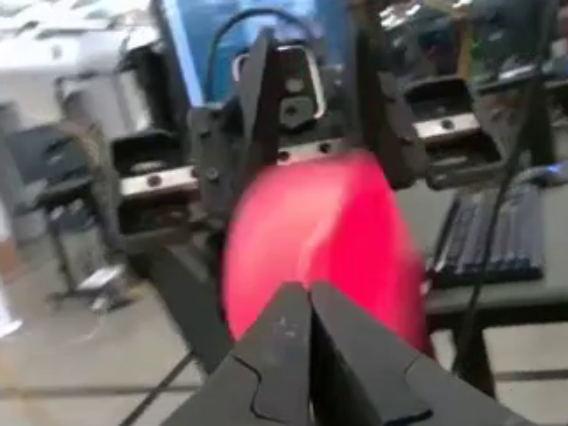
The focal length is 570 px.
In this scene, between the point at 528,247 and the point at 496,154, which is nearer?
the point at 496,154

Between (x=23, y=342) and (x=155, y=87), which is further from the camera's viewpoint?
(x=23, y=342)

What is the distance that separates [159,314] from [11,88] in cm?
292.1

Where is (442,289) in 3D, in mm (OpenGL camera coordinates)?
(225, -109, -823)

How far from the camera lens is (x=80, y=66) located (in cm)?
532.0

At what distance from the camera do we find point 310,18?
3.841 ft

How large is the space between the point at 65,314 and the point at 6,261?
1516mm

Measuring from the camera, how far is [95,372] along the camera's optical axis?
10.468ft

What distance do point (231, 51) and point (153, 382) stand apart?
92.65 inches

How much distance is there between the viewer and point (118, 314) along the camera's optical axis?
406.4cm

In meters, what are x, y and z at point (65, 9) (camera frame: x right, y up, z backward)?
(-2.022, 1.881, -5.147)

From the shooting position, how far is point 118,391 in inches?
113.44

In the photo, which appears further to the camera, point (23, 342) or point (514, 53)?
point (23, 342)

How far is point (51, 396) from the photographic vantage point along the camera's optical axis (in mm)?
3018

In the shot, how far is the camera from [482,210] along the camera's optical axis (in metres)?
1.03

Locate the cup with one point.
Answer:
(319, 227)

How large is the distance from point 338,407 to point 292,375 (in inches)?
0.68

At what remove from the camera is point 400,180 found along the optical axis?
0.25 m
